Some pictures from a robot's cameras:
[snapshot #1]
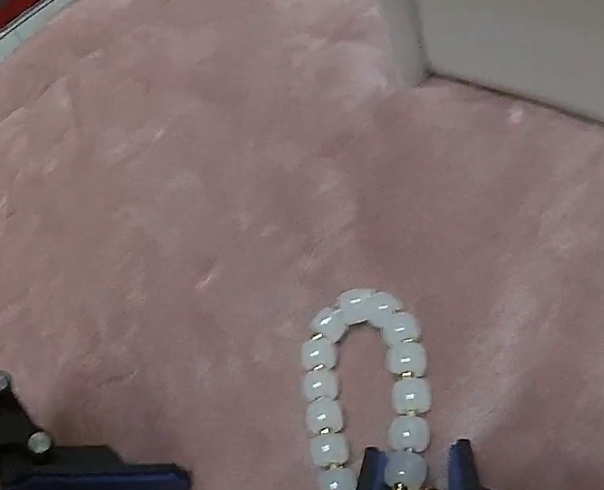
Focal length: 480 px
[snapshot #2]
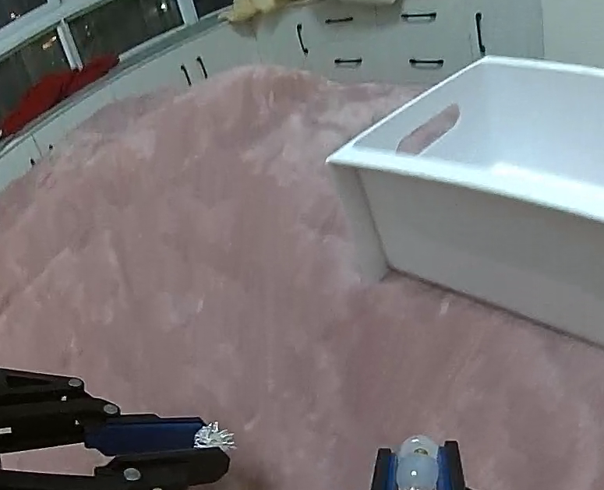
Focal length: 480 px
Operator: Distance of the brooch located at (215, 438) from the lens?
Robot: 20.0 cm
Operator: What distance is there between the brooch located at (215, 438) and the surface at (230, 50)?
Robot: 203.7 cm
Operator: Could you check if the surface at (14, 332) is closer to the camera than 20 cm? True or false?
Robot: False
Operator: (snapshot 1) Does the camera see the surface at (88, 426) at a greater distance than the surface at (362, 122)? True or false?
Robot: False
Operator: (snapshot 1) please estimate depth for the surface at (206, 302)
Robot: 17.0 cm
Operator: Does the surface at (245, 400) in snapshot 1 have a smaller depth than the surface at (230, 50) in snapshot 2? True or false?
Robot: True
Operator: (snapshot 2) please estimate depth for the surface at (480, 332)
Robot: 25.2 cm
